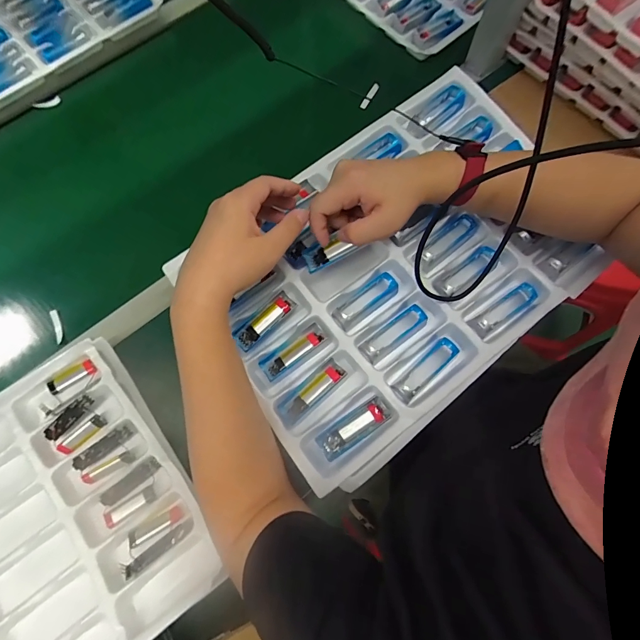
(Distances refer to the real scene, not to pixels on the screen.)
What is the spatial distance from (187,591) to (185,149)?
863mm

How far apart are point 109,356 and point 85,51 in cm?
54.0

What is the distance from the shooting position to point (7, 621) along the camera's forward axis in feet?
1.247

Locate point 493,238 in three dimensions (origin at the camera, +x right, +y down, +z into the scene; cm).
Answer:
(20.5, -9.6, 44.7)

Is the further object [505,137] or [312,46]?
[312,46]

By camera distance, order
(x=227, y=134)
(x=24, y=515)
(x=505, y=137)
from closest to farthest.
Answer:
1. (x=24, y=515)
2. (x=505, y=137)
3. (x=227, y=134)

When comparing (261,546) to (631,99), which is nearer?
(261,546)

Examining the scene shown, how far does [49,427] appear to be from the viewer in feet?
1.406

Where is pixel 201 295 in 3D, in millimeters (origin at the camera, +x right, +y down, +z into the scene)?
(-99, -20, 316)

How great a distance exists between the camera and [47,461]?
420mm

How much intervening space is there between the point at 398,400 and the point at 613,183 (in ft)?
0.986

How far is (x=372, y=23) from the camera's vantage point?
2.161ft

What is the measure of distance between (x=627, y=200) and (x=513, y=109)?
314mm

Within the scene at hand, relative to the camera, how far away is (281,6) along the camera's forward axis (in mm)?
723

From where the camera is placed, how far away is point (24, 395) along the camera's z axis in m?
0.443

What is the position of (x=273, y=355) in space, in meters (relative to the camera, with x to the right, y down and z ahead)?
(-0.052, 0.040, 0.421)

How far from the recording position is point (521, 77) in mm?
592

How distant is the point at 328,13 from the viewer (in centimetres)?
69.2

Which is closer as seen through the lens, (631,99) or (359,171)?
(359,171)

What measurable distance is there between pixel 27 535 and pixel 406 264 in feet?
1.677

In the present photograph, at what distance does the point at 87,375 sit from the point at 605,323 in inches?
43.86

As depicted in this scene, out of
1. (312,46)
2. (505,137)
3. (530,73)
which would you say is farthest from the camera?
(312,46)

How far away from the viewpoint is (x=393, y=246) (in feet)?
1.440
